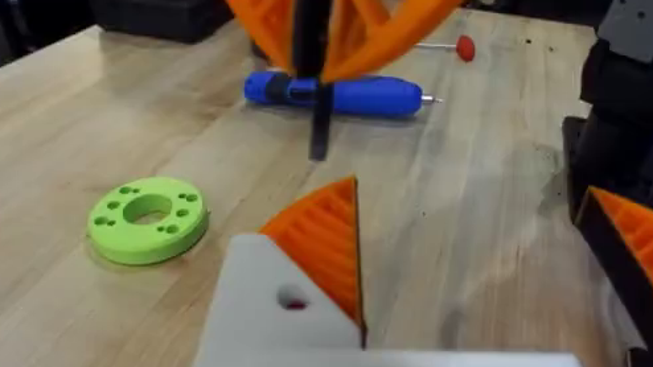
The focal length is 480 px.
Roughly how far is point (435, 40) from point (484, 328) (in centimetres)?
55.0

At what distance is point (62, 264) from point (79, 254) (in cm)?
1.4

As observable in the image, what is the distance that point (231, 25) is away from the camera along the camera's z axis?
0.79 meters

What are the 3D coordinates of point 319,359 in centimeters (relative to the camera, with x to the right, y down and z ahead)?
(-0.1, 4.0, 10.9)

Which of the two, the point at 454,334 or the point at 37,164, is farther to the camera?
the point at 37,164

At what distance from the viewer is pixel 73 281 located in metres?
0.36

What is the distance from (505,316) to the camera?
0.34m

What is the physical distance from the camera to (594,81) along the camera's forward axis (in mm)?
401

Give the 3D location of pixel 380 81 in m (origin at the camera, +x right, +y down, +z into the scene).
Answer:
(0.061, -0.116, 0.542)

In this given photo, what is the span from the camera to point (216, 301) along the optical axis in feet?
0.44

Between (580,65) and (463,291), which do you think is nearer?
(463,291)

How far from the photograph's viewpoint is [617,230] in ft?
0.62

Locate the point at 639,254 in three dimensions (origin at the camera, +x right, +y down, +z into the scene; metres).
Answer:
(0.115, 0.026, 0.171)

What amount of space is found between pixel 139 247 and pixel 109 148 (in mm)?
179

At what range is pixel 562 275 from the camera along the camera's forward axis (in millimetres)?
371

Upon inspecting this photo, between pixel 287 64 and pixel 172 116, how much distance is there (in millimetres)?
475

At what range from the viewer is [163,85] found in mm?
615

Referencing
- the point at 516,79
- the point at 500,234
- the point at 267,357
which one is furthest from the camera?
the point at 516,79

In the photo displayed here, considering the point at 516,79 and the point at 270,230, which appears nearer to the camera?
the point at 270,230

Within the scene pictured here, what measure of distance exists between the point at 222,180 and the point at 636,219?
13.90 inches

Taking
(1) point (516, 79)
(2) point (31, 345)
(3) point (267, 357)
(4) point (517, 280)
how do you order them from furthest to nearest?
(1) point (516, 79)
(4) point (517, 280)
(2) point (31, 345)
(3) point (267, 357)

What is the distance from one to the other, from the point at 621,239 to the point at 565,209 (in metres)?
0.27

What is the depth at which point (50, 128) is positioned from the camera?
527 mm
